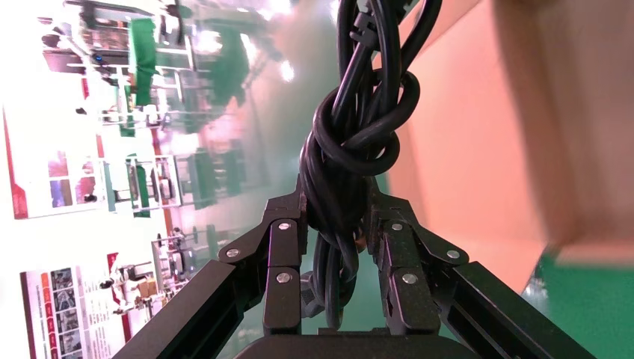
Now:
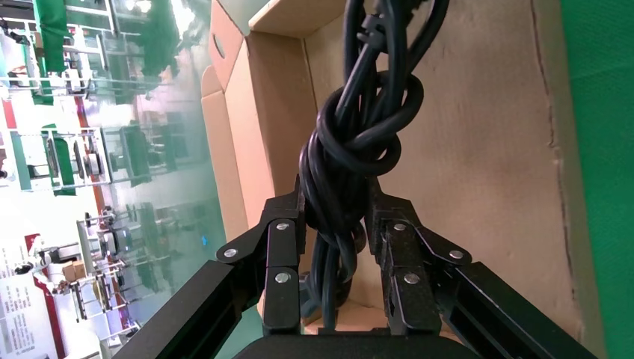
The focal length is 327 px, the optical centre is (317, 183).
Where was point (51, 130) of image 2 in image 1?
[133, 158]
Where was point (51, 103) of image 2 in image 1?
[133, 135]
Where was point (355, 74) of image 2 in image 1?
moved
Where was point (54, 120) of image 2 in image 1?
[135, 149]
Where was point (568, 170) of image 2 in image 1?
out of view
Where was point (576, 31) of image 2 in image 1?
out of view
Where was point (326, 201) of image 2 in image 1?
moved
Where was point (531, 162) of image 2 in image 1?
out of view
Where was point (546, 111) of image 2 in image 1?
out of view
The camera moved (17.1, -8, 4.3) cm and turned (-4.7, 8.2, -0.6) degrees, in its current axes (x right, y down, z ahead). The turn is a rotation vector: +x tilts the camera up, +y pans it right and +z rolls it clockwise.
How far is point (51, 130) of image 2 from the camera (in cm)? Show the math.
Same point in image 1: (133, 158)
Lens distortion: small
Corrected for the turn = (133, 158) rotated by (4.7, -8.2, 0.6) degrees = (63, 124)
Disparity in x = 63 - 51 = 12 px
Pixels from centre = 63 - 317 = -254 px
Depth = (focal length × move right - pixels from centre × move ahead) / disparity = (327 × 17.1 - (-254) × 4.3) / 12 = (5591.7 - (-1092.2)) / 12 = 6683.9 / 12 = 557.0 cm
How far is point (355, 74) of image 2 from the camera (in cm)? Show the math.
Same point in image 1: it moved, so can't triangulate
Estimated depth ≈ 12.6 cm
